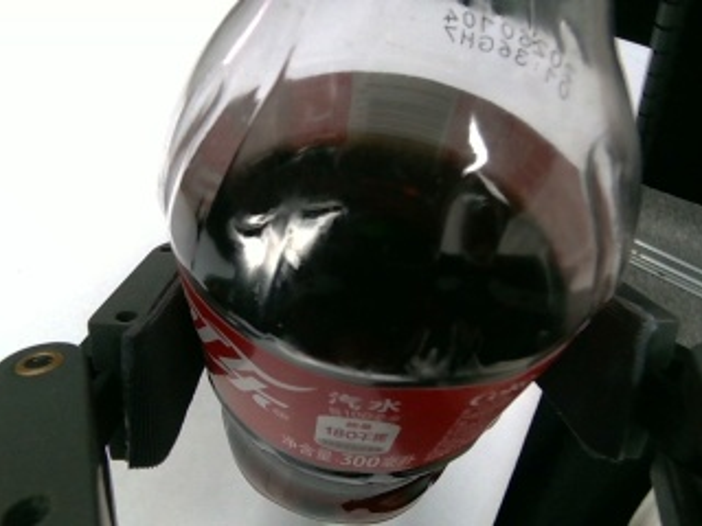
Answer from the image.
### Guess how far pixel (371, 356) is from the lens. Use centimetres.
6.1 centimetres.

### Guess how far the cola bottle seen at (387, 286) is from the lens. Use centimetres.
6.1 centimetres.

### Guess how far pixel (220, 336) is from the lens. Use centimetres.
6.9 centimetres.

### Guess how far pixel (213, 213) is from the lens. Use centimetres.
6.4 centimetres.

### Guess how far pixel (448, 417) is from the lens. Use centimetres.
6.9 centimetres.

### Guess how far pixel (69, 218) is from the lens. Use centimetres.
22.3 centimetres.

